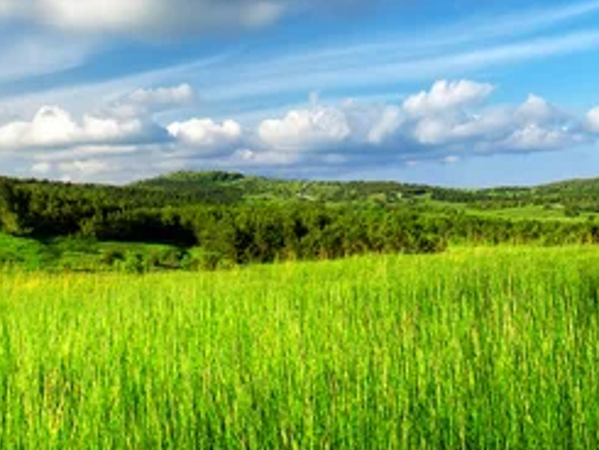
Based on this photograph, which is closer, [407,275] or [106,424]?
[106,424]

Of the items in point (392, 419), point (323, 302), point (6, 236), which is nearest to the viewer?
point (392, 419)

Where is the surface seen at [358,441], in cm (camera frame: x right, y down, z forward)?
(30, 127, 484)

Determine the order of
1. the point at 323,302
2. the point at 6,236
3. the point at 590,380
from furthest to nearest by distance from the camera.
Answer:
the point at 6,236 > the point at 323,302 > the point at 590,380

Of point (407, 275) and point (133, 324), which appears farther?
point (407, 275)

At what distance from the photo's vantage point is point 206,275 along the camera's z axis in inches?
720

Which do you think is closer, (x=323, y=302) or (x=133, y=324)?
(x=133, y=324)

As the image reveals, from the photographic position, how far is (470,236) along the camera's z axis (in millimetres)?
50213

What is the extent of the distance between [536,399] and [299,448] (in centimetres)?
178

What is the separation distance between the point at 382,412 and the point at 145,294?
350 inches

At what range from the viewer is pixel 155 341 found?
25.9 feet

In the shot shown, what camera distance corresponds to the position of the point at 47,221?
160ft

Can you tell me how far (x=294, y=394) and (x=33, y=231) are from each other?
146 ft

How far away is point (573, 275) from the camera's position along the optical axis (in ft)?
47.6

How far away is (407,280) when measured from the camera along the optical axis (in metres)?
14.0

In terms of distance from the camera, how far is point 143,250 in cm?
4519

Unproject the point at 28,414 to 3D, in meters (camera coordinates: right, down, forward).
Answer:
(-1.79, 1.26, 4.83)

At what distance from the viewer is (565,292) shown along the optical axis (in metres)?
12.4

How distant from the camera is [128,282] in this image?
1744cm

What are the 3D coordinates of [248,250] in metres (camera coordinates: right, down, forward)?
(-3.30, 1.53, 46.02)

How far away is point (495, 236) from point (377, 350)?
153 ft

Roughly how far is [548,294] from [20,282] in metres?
13.5

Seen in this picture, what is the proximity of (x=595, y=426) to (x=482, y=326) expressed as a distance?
170 inches
